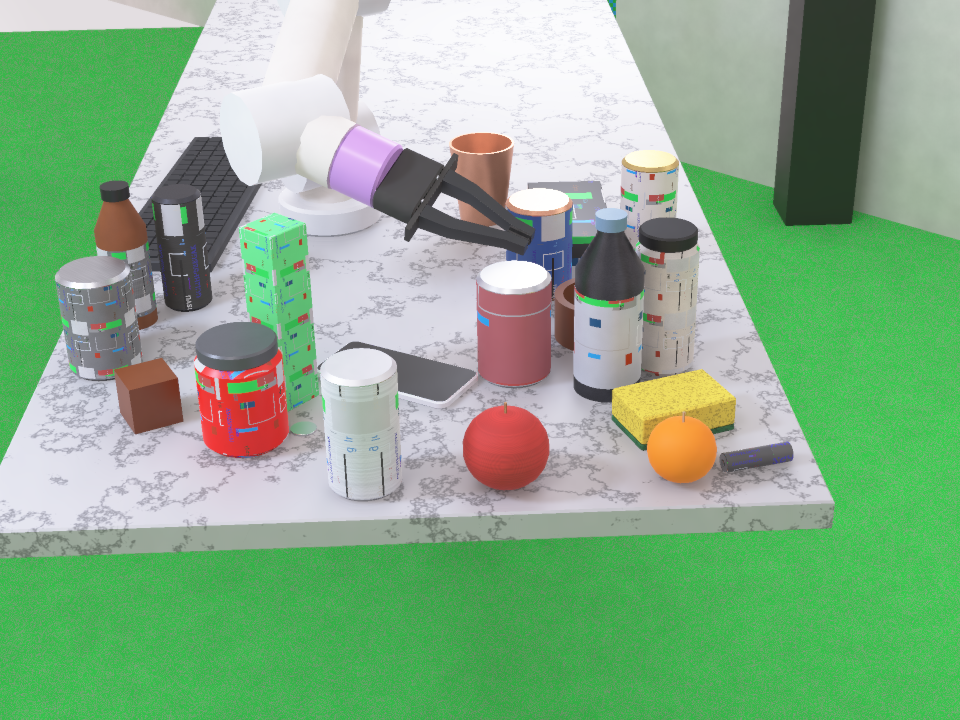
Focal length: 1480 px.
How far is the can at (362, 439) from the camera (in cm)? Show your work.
Actual size ≈ 13.3 cm
Edge pixels: (356, 348), (367, 500)
Size in the image = √((367 − 356)² + (500 − 348)²) = 152 px
Depth = focal length × actual size / size in the image = 1480 × 13.3 / 152 = 129.5 cm
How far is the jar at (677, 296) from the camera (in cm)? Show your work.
Actual size ≈ 5.2 cm
Edge pixels: (644, 296), (696, 296)
Size in the image = 696 − 644 = 52 px
Depth = focal length × actual size / size in the image = 1480 × 5.2 / 52 = 148.0 cm
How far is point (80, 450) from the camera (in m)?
1.388
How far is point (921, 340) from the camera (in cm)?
334.8
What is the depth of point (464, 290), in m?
1.684
